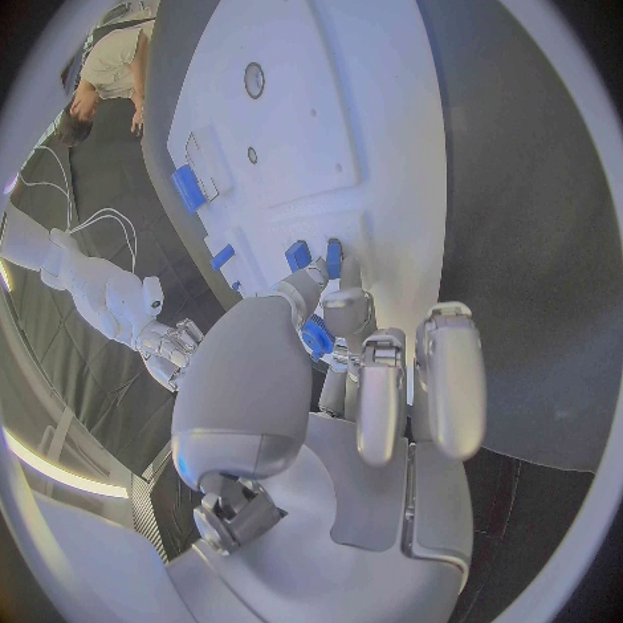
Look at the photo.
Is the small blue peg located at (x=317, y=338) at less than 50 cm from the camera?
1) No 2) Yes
2
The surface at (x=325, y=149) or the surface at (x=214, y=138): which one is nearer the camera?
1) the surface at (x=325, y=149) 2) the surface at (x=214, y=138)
1
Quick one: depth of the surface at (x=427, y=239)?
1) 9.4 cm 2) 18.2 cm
1
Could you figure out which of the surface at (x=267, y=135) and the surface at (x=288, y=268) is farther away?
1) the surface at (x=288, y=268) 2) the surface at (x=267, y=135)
1
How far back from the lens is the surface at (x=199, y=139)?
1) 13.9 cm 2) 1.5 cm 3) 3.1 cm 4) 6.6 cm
1
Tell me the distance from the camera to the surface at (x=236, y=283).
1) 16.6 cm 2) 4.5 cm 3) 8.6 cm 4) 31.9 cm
4
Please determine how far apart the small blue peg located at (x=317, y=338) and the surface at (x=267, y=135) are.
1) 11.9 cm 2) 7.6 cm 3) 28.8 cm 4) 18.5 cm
4
